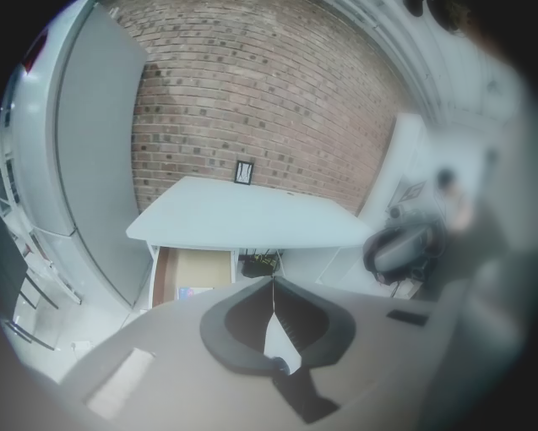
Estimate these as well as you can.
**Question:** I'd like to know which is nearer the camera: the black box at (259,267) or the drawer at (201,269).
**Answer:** drawer

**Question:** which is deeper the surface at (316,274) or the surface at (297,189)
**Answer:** surface at (297,189)

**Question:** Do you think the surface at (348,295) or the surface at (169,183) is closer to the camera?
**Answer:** surface at (348,295)

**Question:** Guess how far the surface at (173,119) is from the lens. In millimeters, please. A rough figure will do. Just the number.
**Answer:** 550

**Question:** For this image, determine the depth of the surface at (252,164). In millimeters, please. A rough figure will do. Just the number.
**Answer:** 820

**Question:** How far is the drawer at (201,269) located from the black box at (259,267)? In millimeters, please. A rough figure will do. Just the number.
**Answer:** 721

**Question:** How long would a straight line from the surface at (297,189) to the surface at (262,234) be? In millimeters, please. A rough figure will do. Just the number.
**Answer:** 706

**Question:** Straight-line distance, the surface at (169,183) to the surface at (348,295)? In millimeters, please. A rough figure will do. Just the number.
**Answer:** 1027

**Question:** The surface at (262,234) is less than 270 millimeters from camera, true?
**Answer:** No

